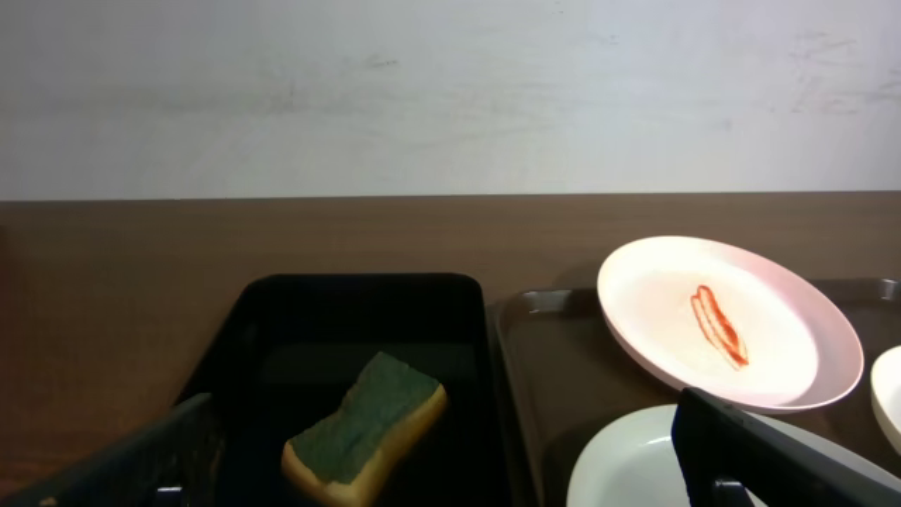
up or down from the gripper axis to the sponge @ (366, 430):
Down.
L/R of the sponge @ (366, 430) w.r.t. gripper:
Left.
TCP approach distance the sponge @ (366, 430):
12.0 cm.
